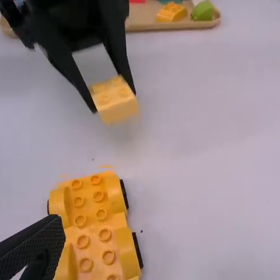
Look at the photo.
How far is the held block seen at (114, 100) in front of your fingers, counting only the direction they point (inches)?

4.4 inches

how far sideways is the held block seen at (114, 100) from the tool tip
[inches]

left: 1.9 inches

